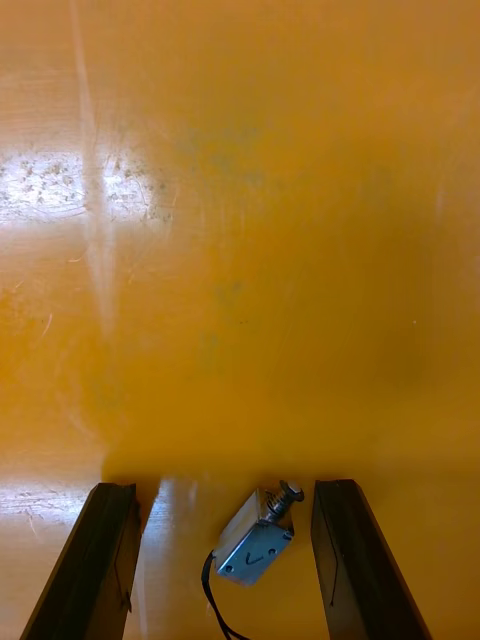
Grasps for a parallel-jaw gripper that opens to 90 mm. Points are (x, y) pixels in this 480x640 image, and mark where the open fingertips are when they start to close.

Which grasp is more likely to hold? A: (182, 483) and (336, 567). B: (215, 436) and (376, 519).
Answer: A

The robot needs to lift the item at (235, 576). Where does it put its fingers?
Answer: [[196, 505], [312, 563]]

